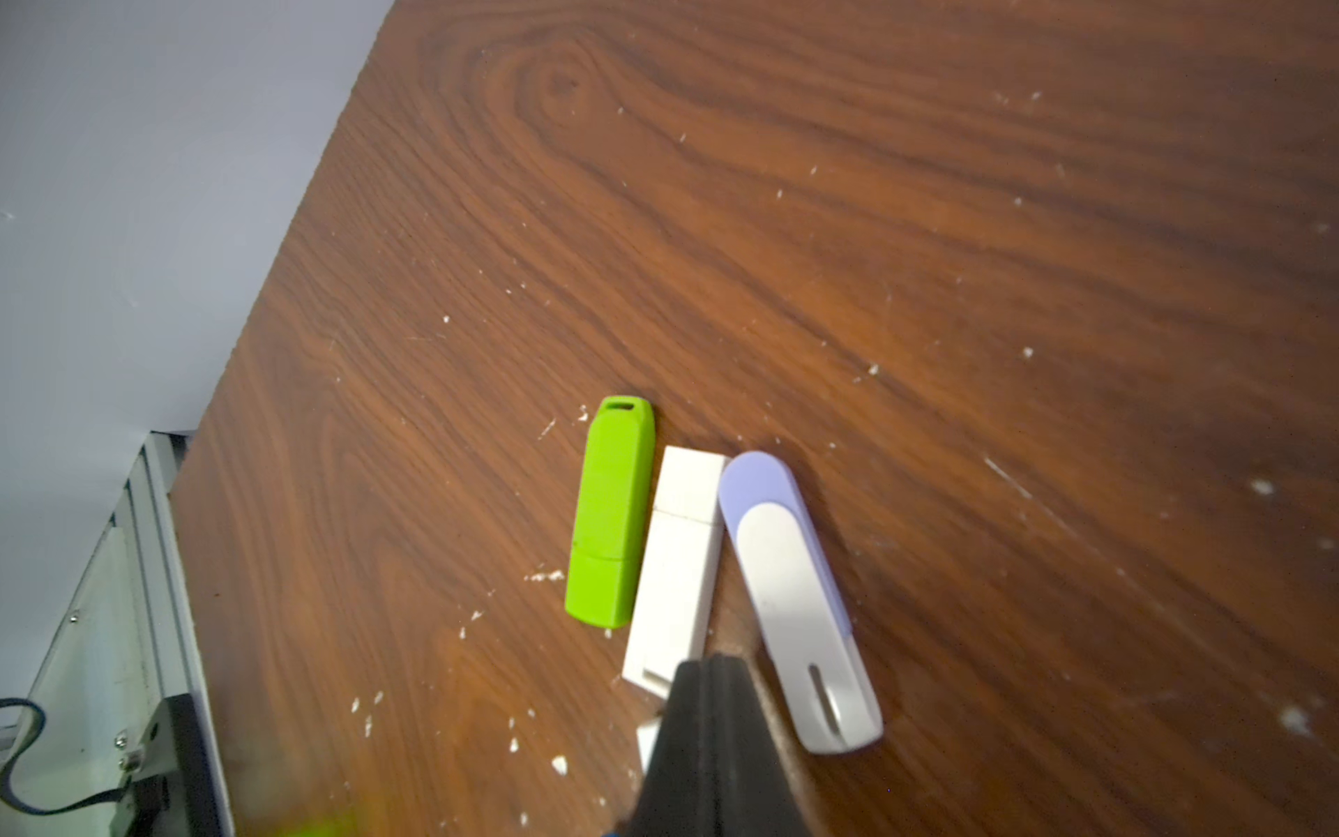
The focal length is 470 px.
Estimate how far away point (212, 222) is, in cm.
30.5
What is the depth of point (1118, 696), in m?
0.078
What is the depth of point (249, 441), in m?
0.265
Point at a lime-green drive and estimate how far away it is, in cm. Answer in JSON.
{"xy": [621, 440], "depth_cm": 12.7}
